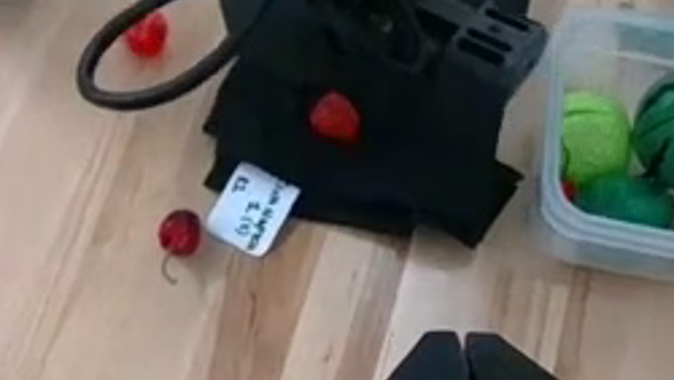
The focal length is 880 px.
How wide is the small white tag where the fingers would close on it (centimeters)? Digits only.

3.6

Could you tell me how far apart the small red cherry located at (332, 119) and the small white tag located at (257, 203) really are (centimeters)? Digits only.

6.0

What distance separates the small white tag from the camera (centimeters)? Digits only.

46.1

